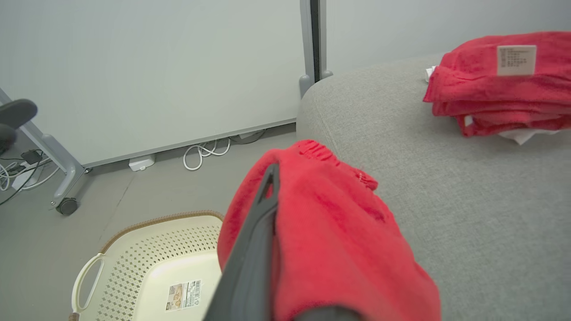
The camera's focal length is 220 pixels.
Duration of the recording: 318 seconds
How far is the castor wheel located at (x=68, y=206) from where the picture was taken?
roughly 77.1 centimeters
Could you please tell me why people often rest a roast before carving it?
Resting helps the meat keep more of its juices when it is cut.
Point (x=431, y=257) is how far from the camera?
roughly 18.0 centimeters
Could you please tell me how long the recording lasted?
318 seconds
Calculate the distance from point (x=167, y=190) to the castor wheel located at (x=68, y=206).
roughly 37.3 centimeters
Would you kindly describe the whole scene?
A dark gripper is holding a piece of soft red fabric beside a grey upholstered surface, where more red cloth lies folded in a stack. A cream basket with a handle sits on the grey floor. Behind them are large white panels, with some white cable on the floor nearby.
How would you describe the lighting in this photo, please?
Bright and fairly even
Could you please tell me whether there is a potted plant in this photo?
No, there is no potted plant in view.
